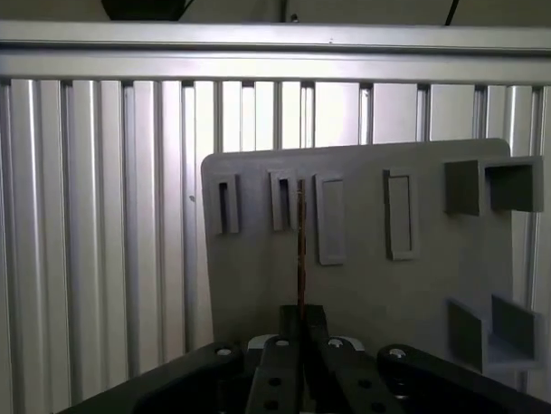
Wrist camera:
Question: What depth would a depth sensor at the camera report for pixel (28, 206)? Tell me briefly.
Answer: Pixel (28, 206) lies at roughly 23.4 centimeters from the camera.

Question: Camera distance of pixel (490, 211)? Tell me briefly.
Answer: By my estimate, pixel (490, 211) is 24.1 centimeters from the camera.

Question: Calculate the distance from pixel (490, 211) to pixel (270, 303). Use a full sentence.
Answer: Pixel (270, 303) lies at a distance from pixel (490, 211) of about 16.1 centimeters.

